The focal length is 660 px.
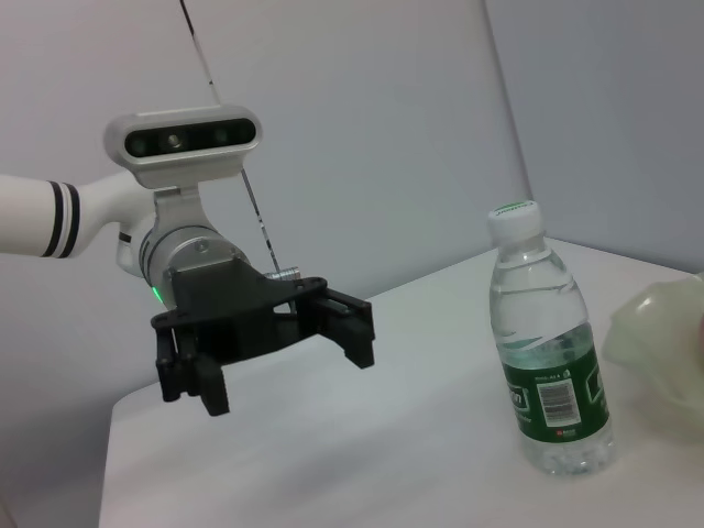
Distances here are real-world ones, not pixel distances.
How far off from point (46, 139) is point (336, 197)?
347mm

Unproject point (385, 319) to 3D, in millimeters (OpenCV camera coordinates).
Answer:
(31, 65, 801)

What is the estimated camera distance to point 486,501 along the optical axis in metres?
0.439

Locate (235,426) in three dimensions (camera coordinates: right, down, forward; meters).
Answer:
(-0.120, 0.156, 0.648)

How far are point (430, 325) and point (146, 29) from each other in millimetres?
468

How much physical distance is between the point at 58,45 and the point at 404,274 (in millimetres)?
504

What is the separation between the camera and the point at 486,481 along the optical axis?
18.08 inches

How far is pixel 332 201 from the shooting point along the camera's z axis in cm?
87.2

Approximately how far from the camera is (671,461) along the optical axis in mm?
424

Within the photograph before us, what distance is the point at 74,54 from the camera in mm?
757

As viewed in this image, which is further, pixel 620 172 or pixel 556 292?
pixel 620 172

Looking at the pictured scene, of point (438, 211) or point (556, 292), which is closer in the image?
point (556, 292)

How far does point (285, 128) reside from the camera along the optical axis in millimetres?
835

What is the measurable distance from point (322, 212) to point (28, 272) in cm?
35.5

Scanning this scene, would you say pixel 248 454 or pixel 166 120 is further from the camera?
pixel 248 454

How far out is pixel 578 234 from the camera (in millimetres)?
852

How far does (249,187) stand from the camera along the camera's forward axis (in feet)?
2.776

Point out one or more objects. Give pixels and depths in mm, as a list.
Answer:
- bottle (547, 352): 407 mm
